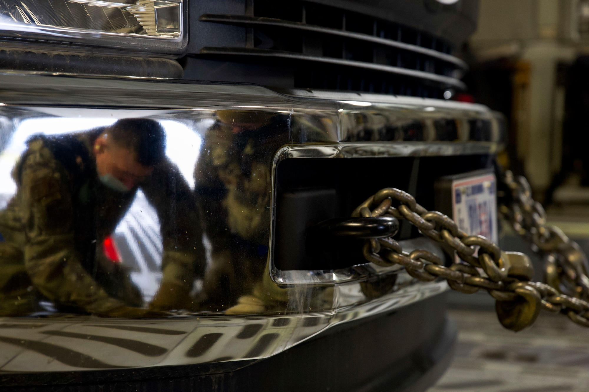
The photo places the license plate at a depth of 179 cm.
